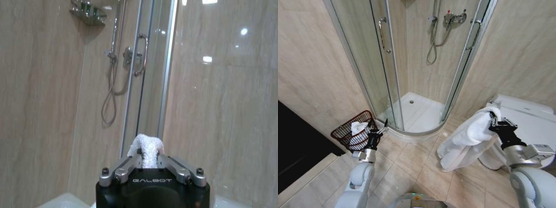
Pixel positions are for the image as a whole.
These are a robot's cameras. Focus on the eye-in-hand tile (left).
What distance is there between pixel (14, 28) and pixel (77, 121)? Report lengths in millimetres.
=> I'd say 652 mm.
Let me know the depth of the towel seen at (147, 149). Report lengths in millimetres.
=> Depth: 206 mm.
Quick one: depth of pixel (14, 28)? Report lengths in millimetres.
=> The depth is 790 mm.
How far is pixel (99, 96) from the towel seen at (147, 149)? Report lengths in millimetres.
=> It's about 1038 mm.
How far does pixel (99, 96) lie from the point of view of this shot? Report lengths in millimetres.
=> Maybe 1175 mm.
